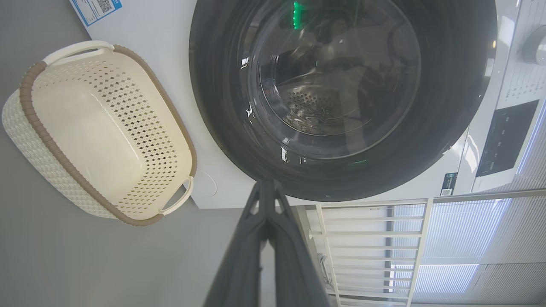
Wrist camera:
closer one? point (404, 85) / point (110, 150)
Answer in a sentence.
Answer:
It's point (404, 85).
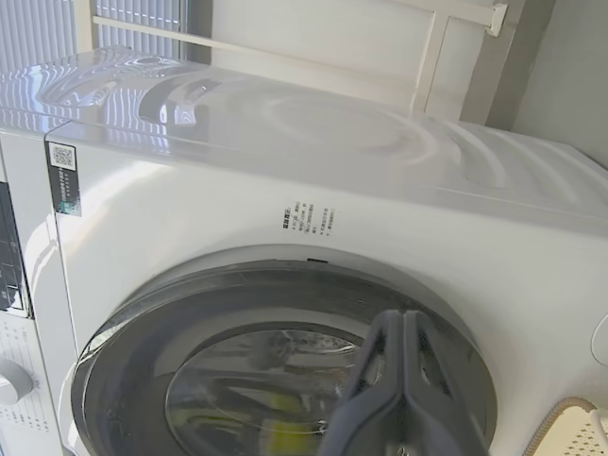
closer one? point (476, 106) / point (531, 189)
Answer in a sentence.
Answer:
It's point (531, 189).
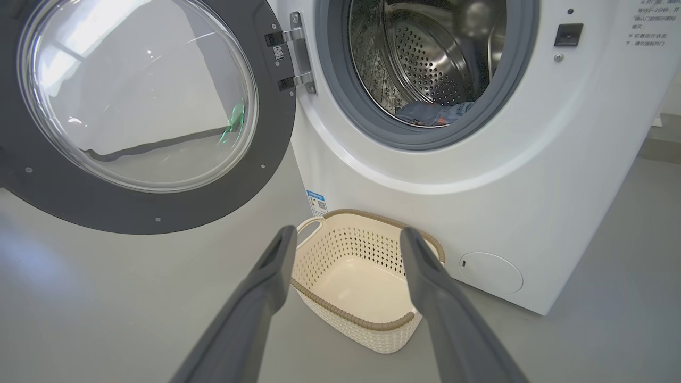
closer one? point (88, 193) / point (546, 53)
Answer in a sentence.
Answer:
It's point (546, 53).
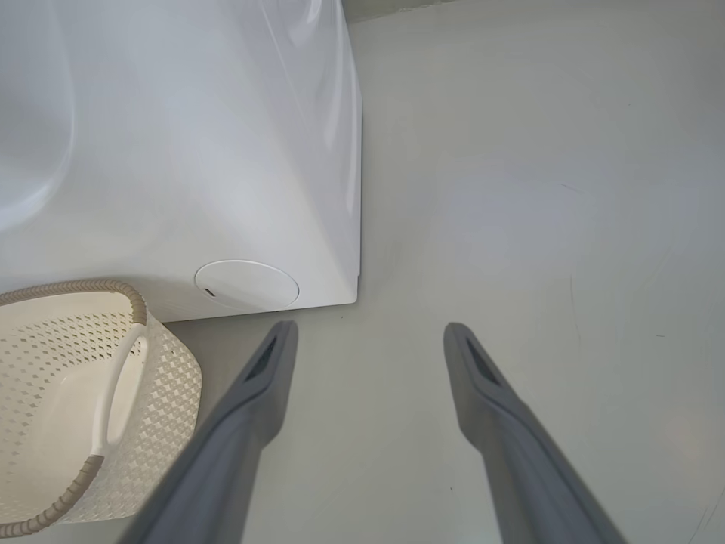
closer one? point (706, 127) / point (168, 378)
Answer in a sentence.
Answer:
It's point (168, 378).
